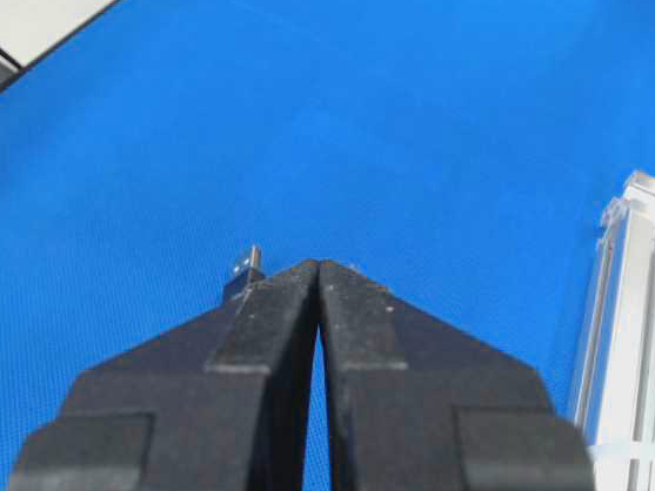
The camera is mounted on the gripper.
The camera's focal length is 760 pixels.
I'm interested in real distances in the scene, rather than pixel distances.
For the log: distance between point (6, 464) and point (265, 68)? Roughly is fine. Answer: 23 cm.
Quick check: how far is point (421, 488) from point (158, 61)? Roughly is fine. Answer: 33 cm.
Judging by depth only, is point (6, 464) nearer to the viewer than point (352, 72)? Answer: Yes.
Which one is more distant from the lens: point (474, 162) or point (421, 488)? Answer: Point (474, 162).
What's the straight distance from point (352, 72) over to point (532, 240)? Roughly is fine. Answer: 13 cm.
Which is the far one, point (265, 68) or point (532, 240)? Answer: Point (265, 68).
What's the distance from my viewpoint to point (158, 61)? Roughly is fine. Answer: 37 cm.
